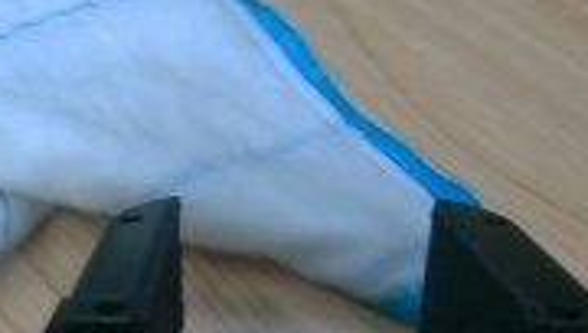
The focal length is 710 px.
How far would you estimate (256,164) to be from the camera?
126 millimetres

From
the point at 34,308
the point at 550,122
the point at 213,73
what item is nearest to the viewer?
the point at 34,308

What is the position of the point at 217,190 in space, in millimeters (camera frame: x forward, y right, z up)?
(118, -13, -4)

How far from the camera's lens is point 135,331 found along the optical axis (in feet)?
0.23

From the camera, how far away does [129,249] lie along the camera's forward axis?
0.09 m

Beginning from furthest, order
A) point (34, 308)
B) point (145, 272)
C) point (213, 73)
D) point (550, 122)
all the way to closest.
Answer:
point (550, 122) → point (213, 73) → point (34, 308) → point (145, 272)

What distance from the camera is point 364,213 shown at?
0.12 m

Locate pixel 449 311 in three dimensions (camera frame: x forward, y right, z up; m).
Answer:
(0.094, 0.020, -0.019)

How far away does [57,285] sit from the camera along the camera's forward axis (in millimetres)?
108

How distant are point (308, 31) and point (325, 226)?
0.07 metres

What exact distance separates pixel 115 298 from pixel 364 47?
112 mm

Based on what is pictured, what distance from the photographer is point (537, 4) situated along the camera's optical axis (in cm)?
19.0

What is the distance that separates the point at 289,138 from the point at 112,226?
0.05 m

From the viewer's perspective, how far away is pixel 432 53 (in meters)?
0.17

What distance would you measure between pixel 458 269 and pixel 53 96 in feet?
0.24

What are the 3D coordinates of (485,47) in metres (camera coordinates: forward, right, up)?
(0.178, 0.045, 0.028)

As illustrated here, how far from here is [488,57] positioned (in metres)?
0.18

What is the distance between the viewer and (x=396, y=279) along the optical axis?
4.54 inches

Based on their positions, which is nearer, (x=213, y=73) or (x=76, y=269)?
(x=76, y=269)

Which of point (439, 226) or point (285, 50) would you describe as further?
point (285, 50)

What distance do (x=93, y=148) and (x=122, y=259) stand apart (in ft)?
0.12

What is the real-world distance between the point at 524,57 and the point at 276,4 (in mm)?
61

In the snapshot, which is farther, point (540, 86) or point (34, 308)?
point (540, 86)
